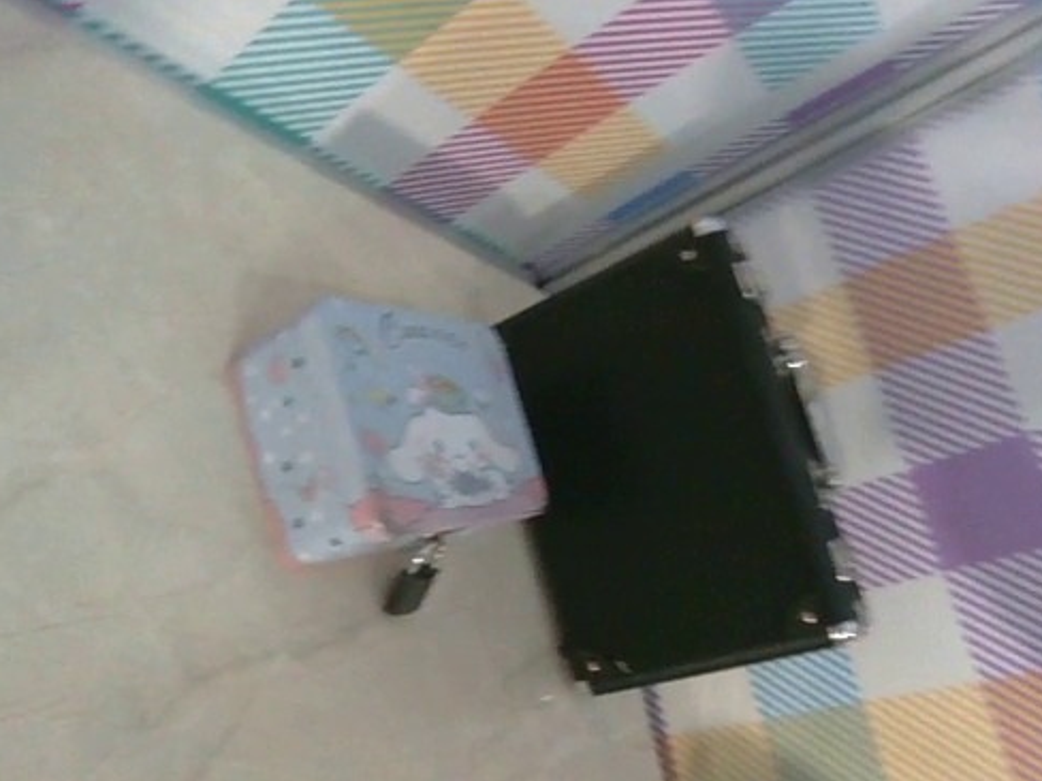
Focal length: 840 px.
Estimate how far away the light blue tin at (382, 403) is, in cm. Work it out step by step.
Real span ≈ 13.0 cm
Edge pixels: (360, 302), (412, 540)
Apparent span = sqrt((412 - 360)^2 + (540 - 302)^2) = 244 px
Depth = focal length * real span / apparent span = 840 * 13.0 / 244 = 44.8 cm
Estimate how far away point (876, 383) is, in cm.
70.1
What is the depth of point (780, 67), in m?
0.648
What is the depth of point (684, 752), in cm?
77.8
